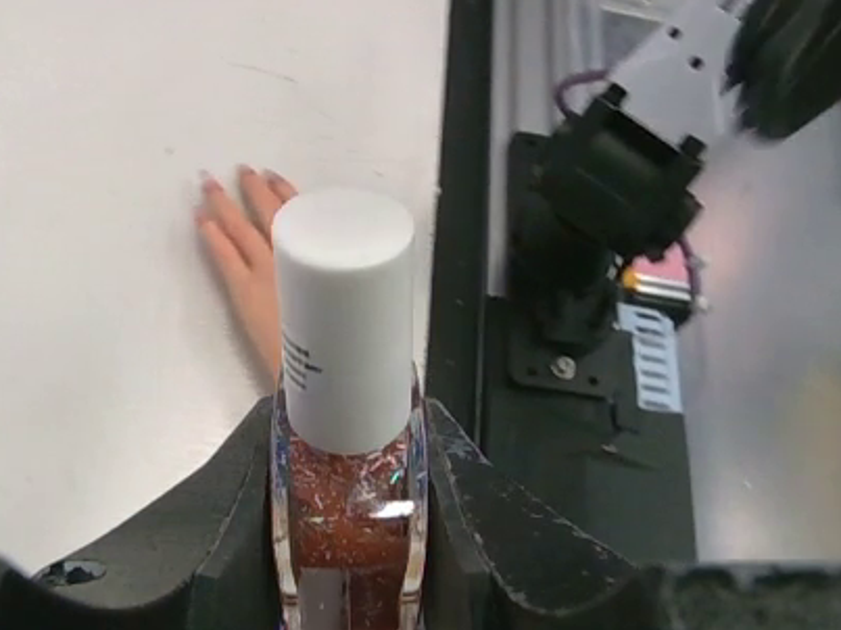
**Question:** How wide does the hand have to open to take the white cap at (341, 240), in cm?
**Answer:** 1.5 cm.

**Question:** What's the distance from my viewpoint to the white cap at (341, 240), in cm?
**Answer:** 9.0 cm.

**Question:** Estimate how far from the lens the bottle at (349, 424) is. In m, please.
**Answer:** 0.103 m.

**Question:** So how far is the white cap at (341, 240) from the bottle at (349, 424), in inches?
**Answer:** 1.0 in.

